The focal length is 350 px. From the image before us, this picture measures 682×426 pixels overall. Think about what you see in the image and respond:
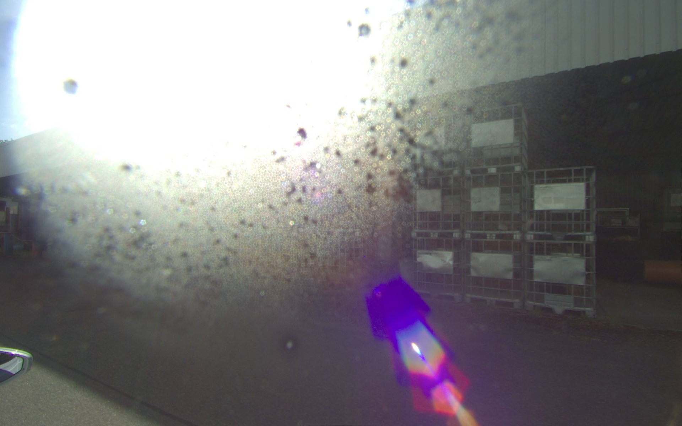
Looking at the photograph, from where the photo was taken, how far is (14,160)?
18385mm

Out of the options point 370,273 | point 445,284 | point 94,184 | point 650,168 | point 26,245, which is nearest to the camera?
point 370,273

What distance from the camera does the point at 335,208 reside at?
8.86 m

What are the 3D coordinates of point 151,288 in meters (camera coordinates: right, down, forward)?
(-4.42, 1.53, 8.09)

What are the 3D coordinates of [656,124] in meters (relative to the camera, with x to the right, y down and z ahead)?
(10.35, -3.01, 11.47)

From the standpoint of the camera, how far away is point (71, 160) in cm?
1495

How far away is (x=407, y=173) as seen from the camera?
18.8 m

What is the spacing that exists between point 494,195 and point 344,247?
4366 mm

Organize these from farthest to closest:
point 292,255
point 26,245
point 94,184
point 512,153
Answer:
point 94,184 > point 26,245 > point 292,255 > point 512,153

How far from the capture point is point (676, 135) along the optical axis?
1222 centimetres

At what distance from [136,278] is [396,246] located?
23.7 feet

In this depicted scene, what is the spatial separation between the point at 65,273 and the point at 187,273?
149 inches

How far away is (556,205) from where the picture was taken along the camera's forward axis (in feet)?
19.0

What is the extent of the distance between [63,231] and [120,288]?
1702 cm

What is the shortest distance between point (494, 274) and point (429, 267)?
45.3 inches

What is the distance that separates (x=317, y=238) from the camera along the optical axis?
999cm

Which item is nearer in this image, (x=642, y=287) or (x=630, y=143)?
(x=642, y=287)

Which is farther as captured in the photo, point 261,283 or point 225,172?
point 225,172

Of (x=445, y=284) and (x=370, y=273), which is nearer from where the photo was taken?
(x=370, y=273)

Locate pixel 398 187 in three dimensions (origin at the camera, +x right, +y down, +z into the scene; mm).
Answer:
(1227, -663, 7486)

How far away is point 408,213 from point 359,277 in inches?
639

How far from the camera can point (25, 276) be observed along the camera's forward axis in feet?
32.3

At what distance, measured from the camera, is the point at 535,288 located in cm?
789
